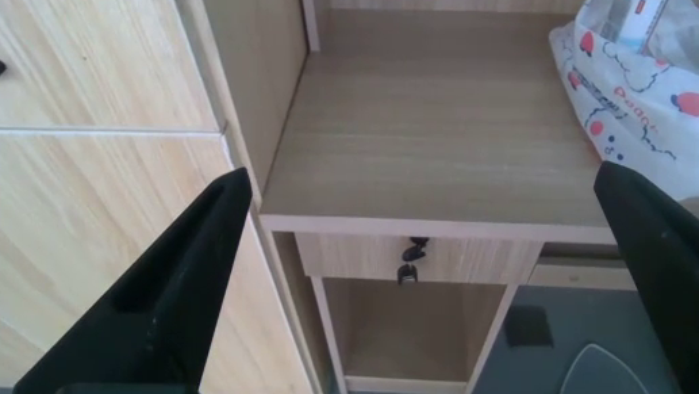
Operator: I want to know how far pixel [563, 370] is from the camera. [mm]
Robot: 956
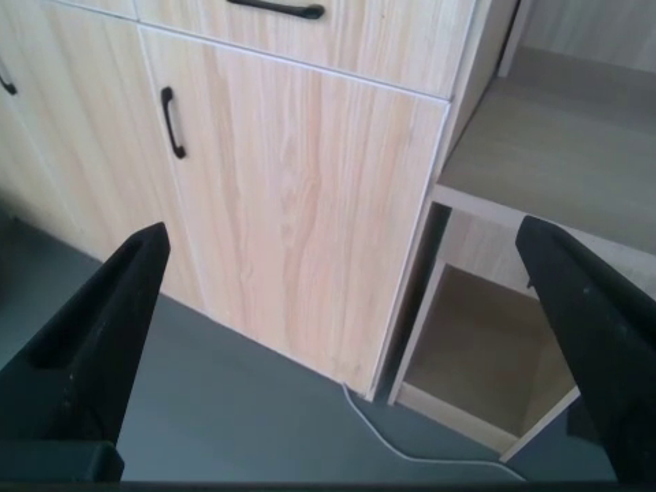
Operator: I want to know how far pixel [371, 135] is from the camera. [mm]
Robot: 543
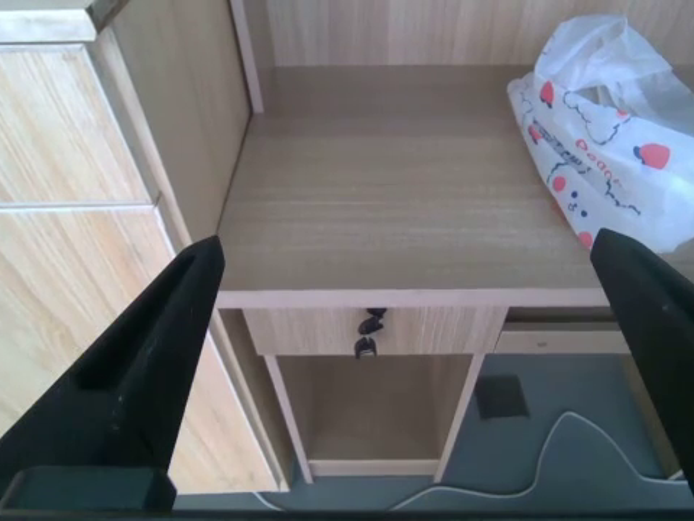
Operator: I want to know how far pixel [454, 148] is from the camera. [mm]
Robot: 582
